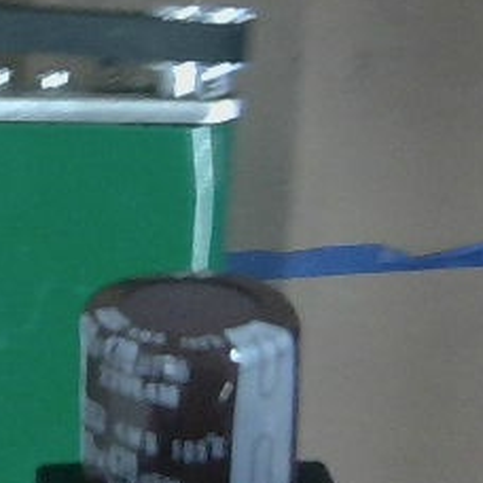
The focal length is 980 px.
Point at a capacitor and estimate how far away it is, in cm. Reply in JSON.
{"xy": [189, 354], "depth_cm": 12.2}
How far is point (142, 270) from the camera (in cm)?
23.1
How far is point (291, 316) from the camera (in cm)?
13.2
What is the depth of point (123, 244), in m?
0.23
